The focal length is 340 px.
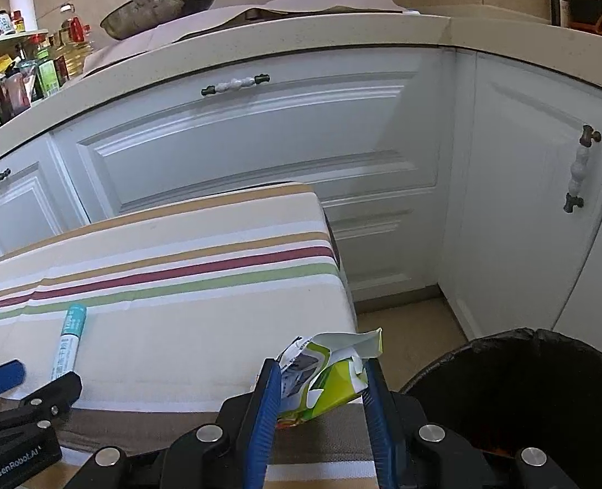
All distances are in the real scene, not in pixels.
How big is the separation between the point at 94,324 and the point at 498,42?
61.1cm

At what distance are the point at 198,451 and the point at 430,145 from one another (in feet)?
2.333

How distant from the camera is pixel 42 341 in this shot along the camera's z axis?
0.686 ft

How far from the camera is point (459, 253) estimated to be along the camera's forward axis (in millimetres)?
726

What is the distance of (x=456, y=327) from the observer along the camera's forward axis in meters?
0.841

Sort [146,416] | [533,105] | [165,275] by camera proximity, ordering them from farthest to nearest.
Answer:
[533,105] > [165,275] > [146,416]

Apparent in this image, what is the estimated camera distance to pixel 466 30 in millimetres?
458

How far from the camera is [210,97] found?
56.0cm

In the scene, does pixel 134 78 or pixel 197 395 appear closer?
pixel 197 395

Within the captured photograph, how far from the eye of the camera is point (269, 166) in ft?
2.158

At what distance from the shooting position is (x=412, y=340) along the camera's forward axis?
840 mm

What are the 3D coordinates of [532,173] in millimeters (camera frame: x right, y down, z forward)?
(345, -119, 424)

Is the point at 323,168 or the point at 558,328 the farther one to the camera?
the point at 323,168

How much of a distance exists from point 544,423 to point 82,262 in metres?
0.488

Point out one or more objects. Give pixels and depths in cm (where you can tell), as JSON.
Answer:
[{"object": "pan", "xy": [161, 1]}, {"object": "counter", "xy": [514, 47], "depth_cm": 36.0}, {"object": "black-lined trash bin", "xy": [569, 426], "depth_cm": 21.2}]

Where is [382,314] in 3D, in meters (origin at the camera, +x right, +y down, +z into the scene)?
(0.229, 0.194, 0.928)

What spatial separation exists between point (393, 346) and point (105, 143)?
2.714ft

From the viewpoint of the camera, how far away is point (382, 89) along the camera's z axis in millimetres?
585
